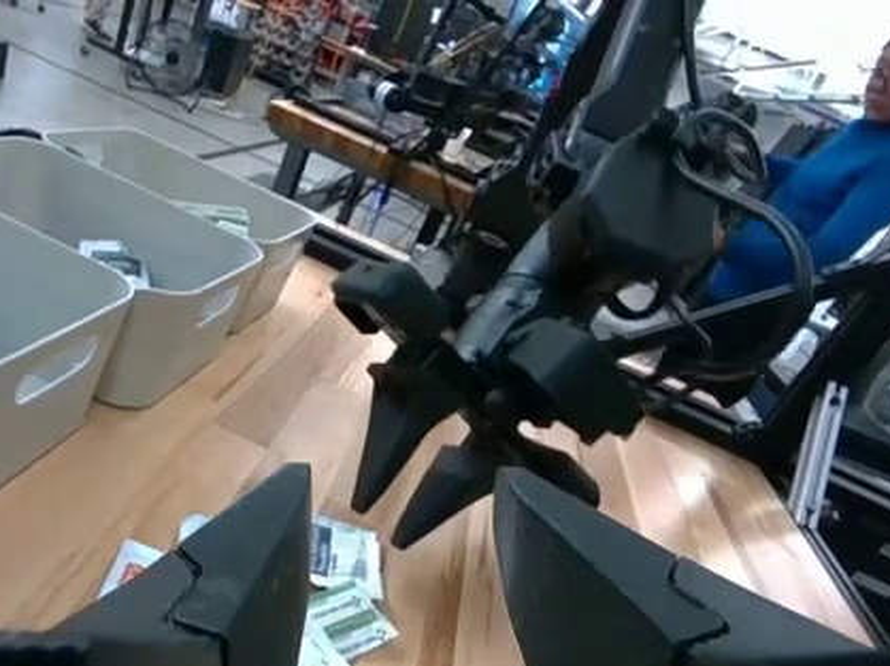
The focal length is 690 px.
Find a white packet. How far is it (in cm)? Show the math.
Pixel: (345, 615)
Opposite edges: (319, 592), (374, 648)
Size in pixels = √((374 − 319)² + (648 − 592)²) = 78 px
Physical size ≈ 3.6 cm
Depth = focal length × physical size ÷ size in pixels = 690 × 3.6 ÷ 78 = 31.8 cm
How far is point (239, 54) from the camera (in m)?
4.010
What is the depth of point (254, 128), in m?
4.185
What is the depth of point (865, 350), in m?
0.695
